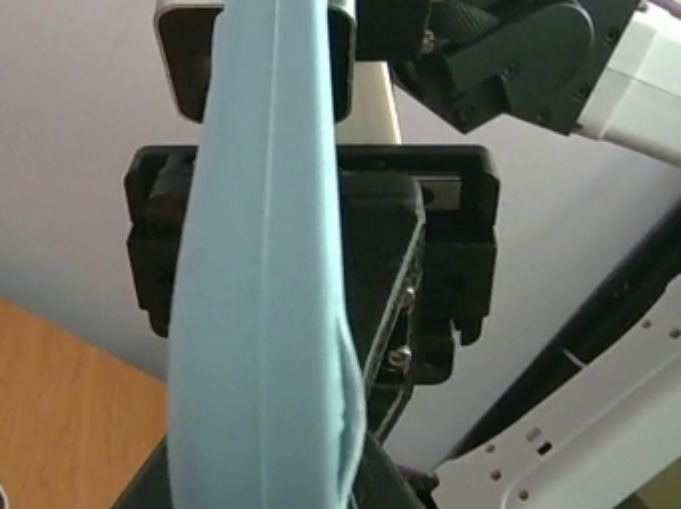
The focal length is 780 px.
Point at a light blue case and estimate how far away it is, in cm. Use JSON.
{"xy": [264, 368], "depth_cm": 6.3}
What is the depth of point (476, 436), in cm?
80.0
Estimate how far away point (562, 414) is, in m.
0.424
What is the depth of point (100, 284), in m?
0.693
